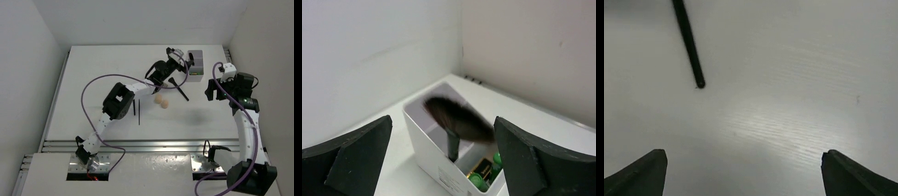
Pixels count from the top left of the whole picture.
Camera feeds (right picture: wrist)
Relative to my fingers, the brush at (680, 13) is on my left.
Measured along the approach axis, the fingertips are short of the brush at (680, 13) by 9 in.
